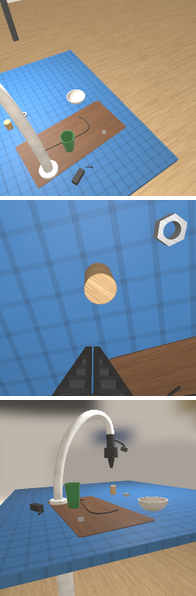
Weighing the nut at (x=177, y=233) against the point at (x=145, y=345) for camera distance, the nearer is the nut at (x=177, y=233).
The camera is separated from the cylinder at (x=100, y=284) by 219 millimetres.
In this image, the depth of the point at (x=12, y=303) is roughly 282 millimetres.
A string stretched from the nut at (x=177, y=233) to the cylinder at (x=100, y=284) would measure 118 millimetres.
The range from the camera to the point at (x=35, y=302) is 283 millimetres.
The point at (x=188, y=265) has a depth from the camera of 274 millimetres.
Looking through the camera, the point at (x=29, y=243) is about 252 millimetres away.
